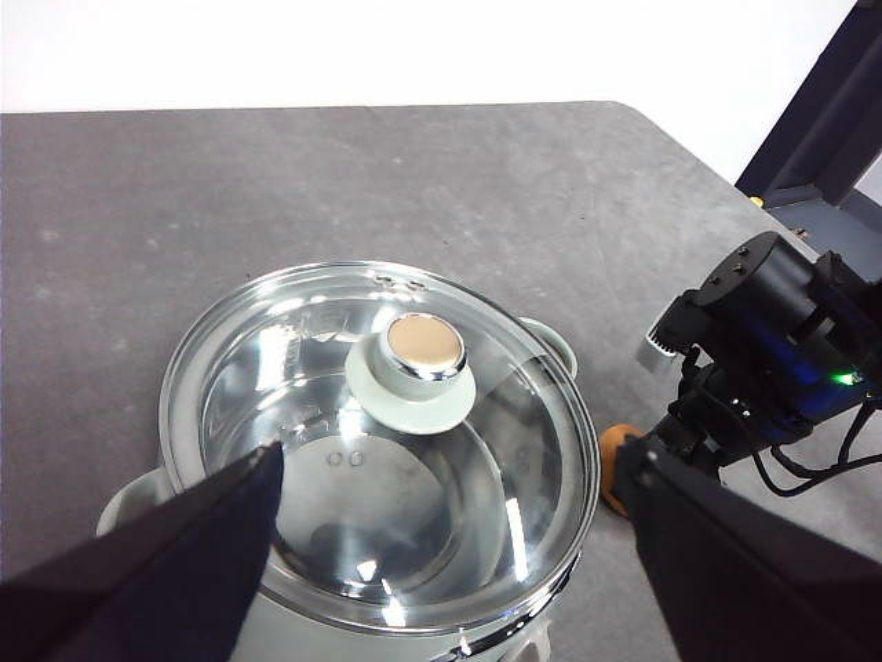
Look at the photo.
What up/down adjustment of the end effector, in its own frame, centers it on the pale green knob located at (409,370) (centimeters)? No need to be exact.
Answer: 5 cm down.
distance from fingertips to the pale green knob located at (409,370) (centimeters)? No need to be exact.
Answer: Roughly 17 cm.
